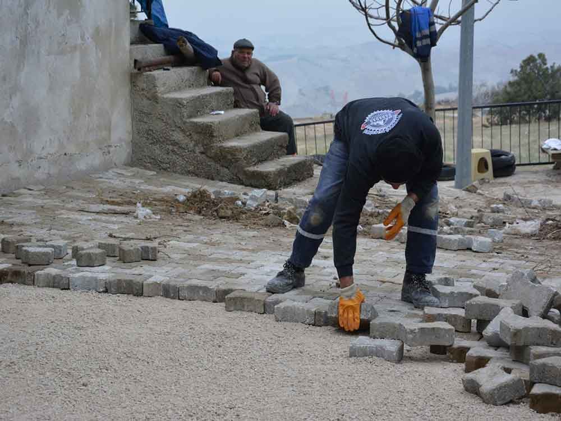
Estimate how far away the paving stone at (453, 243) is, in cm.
698.8
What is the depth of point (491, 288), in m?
4.953
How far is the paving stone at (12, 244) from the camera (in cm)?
629.3
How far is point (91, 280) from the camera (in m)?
5.617
